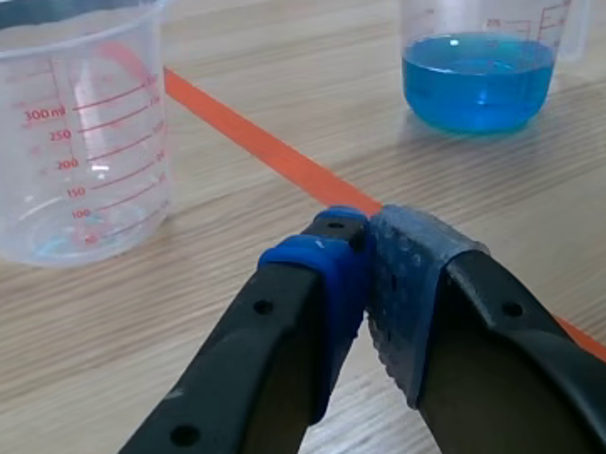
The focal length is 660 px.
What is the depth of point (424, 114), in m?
0.354
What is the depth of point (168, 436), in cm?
7.7
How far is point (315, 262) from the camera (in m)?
0.119
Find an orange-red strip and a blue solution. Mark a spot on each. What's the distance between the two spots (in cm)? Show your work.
Orange-red strip: at (320, 183), depth ≈ 30.3 cm
Blue solution: at (469, 82), depth ≈ 32.5 cm
Gap in the image plane ≈ 9.1 cm
Depth gap = 32.5 - 30.3 = 2.2 cm
Total distance = √(gap in the image plane² + depth gap²) = √(9.1² + 2.2²) = 9.4 cm
